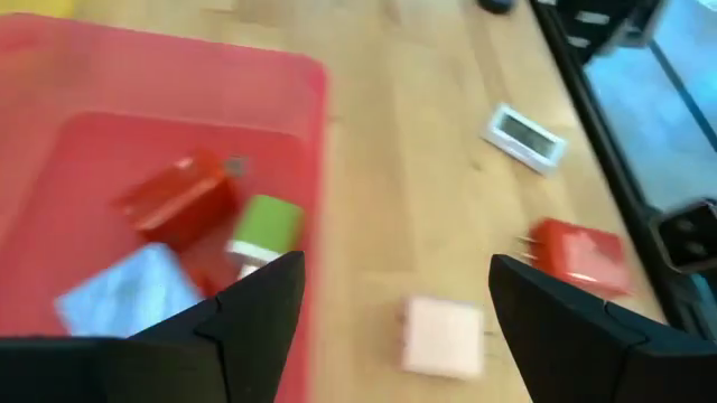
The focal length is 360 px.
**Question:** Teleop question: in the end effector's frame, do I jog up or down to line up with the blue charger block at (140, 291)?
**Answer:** down

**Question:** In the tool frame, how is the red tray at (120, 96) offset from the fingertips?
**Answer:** left by 0.178 metres / up by 0.041 metres / forward by 0.162 metres

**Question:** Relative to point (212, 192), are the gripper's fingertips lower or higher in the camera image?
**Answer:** lower

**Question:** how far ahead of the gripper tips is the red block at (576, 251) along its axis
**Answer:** 0.123 metres

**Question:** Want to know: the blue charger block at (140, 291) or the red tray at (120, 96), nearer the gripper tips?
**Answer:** the blue charger block

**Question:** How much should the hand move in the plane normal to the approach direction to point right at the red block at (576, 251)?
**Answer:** right by 0.135 metres / down by 0.058 metres

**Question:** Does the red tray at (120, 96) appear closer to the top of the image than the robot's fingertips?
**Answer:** yes

